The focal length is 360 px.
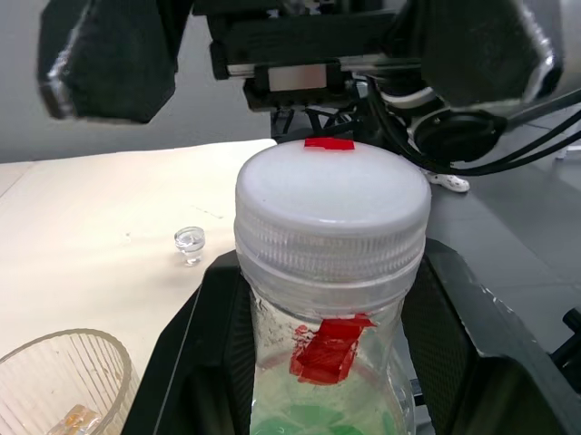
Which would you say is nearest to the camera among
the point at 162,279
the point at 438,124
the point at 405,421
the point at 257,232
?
the point at 257,232

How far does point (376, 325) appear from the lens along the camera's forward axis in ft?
0.212

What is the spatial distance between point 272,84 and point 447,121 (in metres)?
0.164

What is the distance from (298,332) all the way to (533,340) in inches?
1.50

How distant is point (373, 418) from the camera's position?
81mm

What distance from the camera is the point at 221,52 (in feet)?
0.368

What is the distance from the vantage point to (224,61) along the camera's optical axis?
0.375 ft

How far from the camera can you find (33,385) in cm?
16.8

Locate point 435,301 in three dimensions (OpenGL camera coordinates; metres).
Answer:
(0.026, -0.015, -0.064)

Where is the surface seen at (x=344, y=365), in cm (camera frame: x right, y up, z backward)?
(1.0, -2.9, -6.9)

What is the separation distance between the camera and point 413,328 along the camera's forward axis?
0.074 metres

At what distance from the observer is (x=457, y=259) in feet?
0.232

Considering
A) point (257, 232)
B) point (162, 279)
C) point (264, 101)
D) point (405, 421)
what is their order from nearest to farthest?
point (257, 232) < point (405, 421) < point (264, 101) < point (162, 279)

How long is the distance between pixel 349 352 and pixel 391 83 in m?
0.205

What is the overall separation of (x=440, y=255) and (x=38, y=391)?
0.194 m

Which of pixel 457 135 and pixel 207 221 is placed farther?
pixel 207 221

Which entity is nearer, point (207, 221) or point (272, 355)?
point (272, 355)

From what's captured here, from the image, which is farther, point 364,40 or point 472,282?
point 364,40

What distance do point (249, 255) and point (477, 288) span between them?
0.041 m

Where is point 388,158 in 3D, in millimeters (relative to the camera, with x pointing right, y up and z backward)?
(19, 11, -71)

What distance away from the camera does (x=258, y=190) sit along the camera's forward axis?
0.199 ft

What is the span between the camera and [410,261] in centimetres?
6.2
